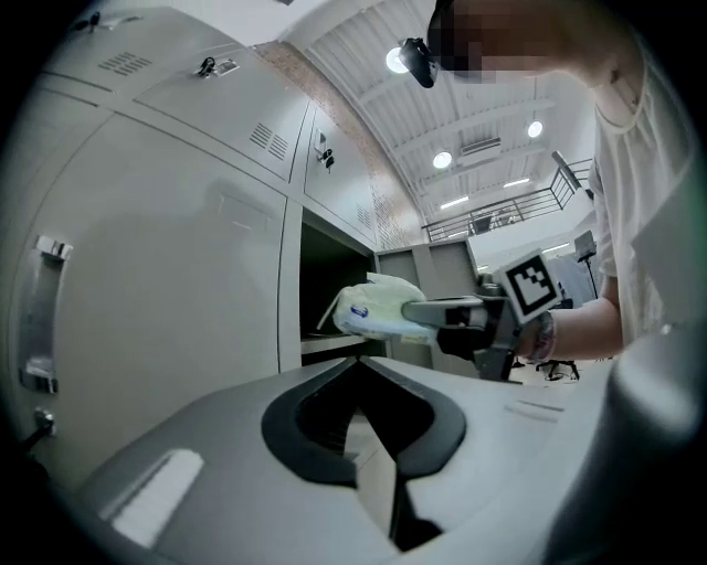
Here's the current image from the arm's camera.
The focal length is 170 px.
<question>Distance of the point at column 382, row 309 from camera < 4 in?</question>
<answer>nope</answer>
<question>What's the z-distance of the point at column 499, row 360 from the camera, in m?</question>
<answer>It's about 0.146 m away.</answer>
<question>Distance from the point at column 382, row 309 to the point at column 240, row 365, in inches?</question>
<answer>It's about 7.0 in.</answer>
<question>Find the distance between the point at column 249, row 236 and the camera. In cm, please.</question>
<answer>16.6 cm or so.</answer>
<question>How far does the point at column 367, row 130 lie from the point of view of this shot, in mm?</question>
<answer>Somewhere near 2685 mm.</answer>
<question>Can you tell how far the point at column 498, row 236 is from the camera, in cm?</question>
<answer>Depth: 348.7 cm.</answer>
